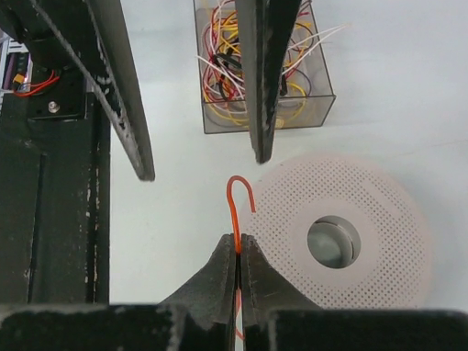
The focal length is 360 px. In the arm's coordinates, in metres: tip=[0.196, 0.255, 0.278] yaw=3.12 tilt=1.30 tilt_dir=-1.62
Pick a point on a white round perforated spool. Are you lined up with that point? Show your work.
White round perforated spool: at (312, 187)
Where the gripper would land if lowered vertically: (222, 314)
Gap right in the picture ≈ 0.091 m
Gap up in the picture ≈ 0.120 m
Picture right, in the arm's axes = (cos(yaw), sin(yaw)) = (cos(3.12), sin(3.12)) = (-1.000, 0.022)
Picture up, in the arm's axes = (-sin(yaw), cos(yaw)) = (-0.022, -1.000)
Move = gap right × picture right + gap up × picture up = 0.091 × (-1.000, 0.022) + 0.120 × (-0.022, -1.000) = (-0.094, -0.118) m
Goal = tip + move = (0.196, 0.255) + (-0.094, -0.118) = (0.102, 0.137) m
Distance to move = √((-0.094)² + (-0.118)²) = 0.151 m
Lined up (within 0.02 m)? 0.151 ≥ 0.02, so no
